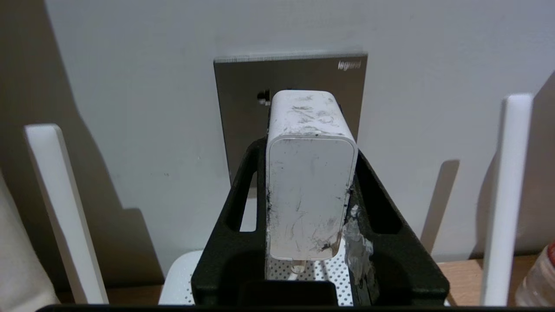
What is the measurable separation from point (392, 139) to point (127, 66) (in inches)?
6.85

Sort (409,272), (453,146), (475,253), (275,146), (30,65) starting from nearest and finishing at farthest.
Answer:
(409,272) < (275,146) < (30,65) < (453,146) < (475,253)

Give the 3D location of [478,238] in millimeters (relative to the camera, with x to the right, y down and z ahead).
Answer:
(181, 71, 251)

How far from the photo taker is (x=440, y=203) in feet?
0.74

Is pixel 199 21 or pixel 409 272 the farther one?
pixel 199 21

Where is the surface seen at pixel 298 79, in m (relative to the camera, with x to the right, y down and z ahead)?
(0.011, -0.046, 0.161)

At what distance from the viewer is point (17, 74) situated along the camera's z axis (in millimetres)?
161

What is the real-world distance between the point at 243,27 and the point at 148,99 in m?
0.07

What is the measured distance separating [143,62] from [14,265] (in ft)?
0.38

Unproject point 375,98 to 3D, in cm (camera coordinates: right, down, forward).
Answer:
(6.2, -3.9, 17.8)

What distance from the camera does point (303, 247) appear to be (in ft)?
0.37

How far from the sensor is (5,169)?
19.4cm

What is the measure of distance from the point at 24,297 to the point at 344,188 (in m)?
0.15

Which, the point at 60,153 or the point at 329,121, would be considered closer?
the point at 329,121

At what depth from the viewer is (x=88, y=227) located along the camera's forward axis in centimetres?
22.4

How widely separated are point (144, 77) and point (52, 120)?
0.228 ft

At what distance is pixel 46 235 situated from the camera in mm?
226

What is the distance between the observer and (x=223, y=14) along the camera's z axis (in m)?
0.15

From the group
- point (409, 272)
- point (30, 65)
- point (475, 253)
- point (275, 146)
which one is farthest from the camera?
point (475, 253)

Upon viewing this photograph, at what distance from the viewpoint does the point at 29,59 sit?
0.16 meters

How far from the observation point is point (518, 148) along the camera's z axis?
0.487 ft

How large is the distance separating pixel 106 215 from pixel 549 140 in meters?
0.34

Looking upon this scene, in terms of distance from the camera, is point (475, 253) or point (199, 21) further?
point (475, 253)
